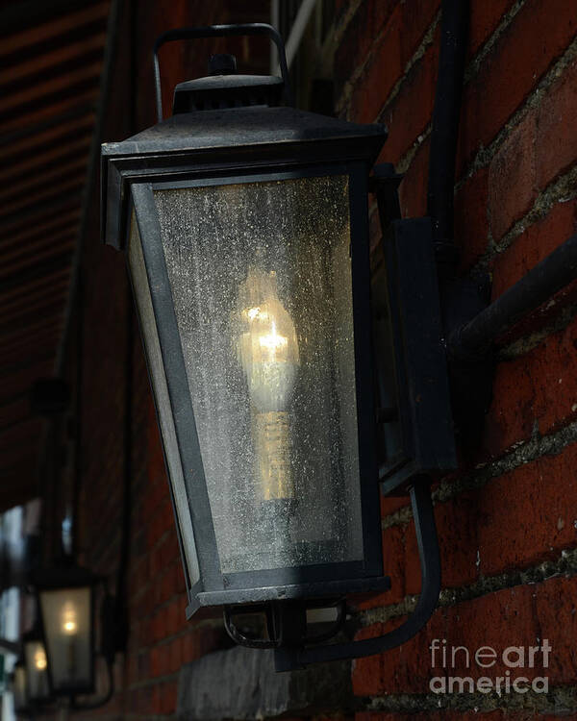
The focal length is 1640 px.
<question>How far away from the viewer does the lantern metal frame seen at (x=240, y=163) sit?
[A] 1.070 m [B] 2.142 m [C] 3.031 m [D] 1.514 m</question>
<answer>A</answer>
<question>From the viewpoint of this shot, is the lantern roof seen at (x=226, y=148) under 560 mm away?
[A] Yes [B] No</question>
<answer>B</answer>
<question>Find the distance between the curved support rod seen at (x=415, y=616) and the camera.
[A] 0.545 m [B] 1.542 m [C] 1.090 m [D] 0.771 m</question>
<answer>C</answer>
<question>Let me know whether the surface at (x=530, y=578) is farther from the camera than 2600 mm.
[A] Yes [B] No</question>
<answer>B</answer>
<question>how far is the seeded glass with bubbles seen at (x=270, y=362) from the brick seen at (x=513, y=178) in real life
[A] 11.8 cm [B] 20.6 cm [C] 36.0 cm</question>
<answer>B</answer>
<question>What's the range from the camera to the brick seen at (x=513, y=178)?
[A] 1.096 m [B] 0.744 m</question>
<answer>A</answer>
